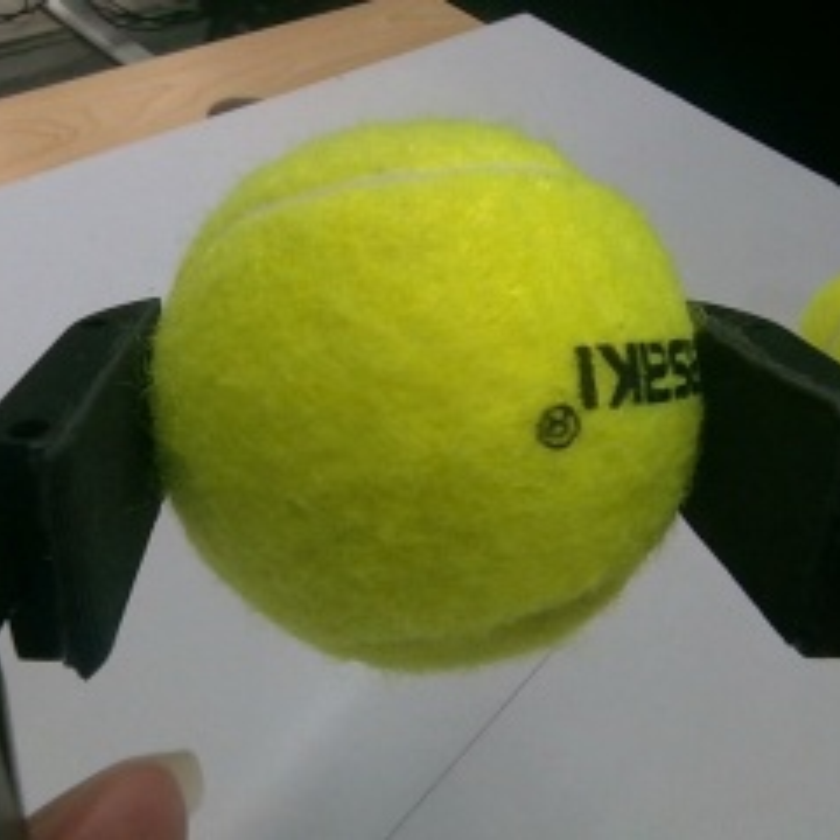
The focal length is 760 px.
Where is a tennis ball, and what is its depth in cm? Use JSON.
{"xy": [425, 404], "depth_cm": 7.8}
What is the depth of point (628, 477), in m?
0.09
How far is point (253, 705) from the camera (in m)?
0.21
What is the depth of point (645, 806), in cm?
21.3
